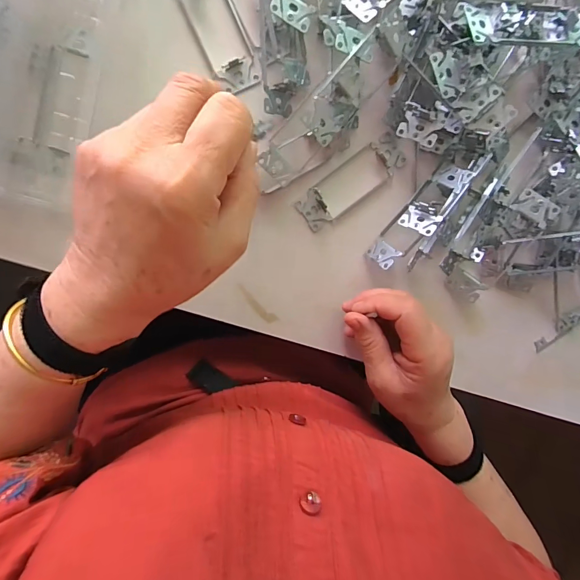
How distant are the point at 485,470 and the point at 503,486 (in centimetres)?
2.8

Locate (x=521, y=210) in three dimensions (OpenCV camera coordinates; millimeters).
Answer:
(200, -69, 322)

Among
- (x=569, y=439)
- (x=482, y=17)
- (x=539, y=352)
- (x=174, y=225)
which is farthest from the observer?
(x=569, y=439)

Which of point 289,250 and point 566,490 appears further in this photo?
point 566,490

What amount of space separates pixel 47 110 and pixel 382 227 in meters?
0.283

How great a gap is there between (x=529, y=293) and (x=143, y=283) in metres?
0.349

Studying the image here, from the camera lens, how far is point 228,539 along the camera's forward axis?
19.1 centimetres

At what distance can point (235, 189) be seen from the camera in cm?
21.2

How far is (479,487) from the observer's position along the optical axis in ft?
1.113

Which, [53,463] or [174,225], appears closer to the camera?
[174,225]

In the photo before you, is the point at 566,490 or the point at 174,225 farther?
the point at 566,490

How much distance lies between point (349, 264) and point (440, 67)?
17.0cm

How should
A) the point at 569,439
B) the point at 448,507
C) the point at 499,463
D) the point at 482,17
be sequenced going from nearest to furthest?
the point at 448,507 → the point at 482,17 → the point at 569,439 → the point at 499,463

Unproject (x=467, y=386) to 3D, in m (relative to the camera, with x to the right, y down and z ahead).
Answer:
(0.182, 0.098, 0.380)

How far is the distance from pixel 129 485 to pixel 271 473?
0.259 ft

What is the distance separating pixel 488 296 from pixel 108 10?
0.393 metres

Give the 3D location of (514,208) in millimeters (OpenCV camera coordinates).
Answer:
(196, -71, 325)

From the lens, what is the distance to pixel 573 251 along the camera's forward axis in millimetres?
334

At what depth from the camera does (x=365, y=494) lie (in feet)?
0.744

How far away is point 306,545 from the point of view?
0.654 ft

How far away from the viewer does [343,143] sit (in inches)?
12.82

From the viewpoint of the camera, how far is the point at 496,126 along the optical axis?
11.87 inches

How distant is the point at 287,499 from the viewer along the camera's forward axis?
0.696 feet
